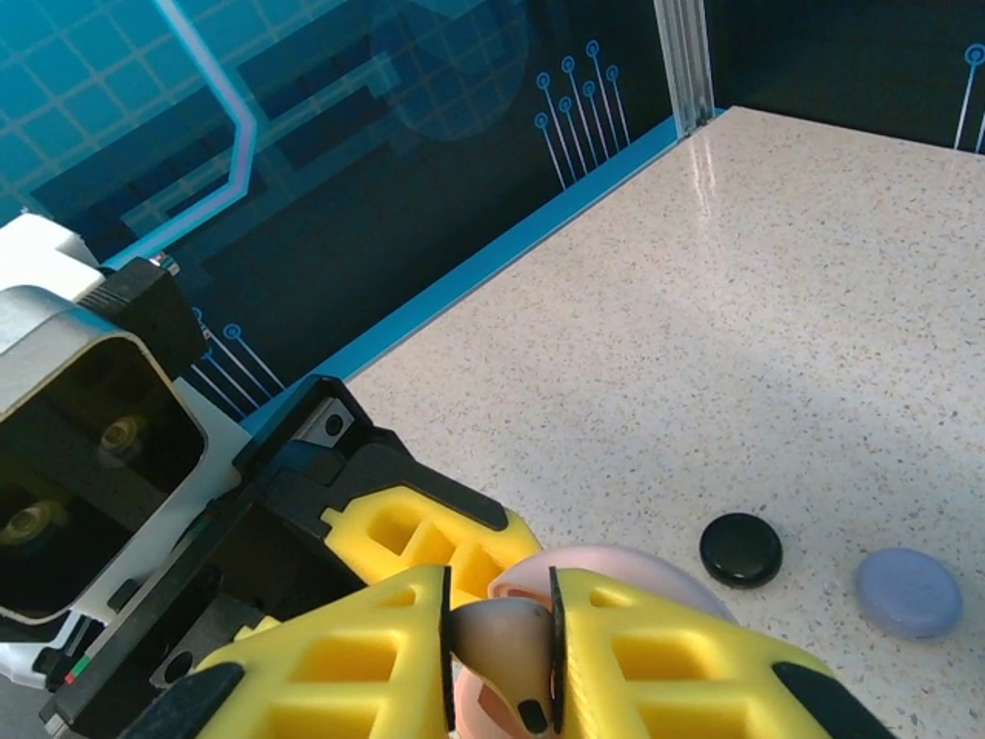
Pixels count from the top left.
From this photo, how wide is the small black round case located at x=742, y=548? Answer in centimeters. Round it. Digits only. 5
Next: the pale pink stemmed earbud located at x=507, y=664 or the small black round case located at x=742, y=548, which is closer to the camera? pale pink stemmed earbud
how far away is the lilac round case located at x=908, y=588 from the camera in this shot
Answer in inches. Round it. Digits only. 13
